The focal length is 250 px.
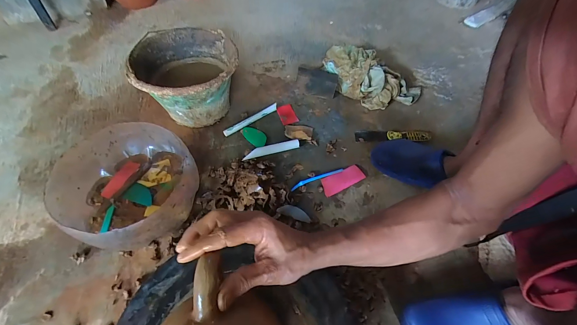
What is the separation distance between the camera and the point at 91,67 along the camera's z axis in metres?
0.820

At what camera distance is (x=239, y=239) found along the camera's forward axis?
0.264m

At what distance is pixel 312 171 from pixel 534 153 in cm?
39.9

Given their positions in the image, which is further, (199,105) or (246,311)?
(199,105)

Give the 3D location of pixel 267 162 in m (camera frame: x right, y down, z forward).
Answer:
(-0.050, 0.001, 0.598)

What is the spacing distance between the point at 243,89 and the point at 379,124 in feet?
1.346

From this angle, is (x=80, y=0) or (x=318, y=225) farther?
(x=80, y=0)

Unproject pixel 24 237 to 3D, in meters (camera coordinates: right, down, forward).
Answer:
(-0.534, 0.152, 0.504)

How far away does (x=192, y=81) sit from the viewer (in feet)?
2.238

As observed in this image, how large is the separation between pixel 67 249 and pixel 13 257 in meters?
0.096

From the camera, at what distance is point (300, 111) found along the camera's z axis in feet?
2.345

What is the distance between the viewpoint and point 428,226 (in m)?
0.322

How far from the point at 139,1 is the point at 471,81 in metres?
1.309

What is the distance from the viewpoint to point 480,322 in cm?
38.6

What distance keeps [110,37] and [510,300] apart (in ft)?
4.295

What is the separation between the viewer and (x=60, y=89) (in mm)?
746

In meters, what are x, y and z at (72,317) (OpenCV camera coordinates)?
(-0.369, 0.265, 0.426)

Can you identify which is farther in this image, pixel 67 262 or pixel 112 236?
pixel 67 262

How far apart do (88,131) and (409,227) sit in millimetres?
772

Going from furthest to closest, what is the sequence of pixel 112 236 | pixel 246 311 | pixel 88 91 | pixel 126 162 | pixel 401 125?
pixel 88 91 → pixel 401 125 → pixel 126 162 → pixel 112 236 → pixel 246 311

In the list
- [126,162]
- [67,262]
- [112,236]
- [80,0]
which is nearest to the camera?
[112,236]

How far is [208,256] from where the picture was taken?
9.88 inches

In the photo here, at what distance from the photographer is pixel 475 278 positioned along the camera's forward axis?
47.6cm
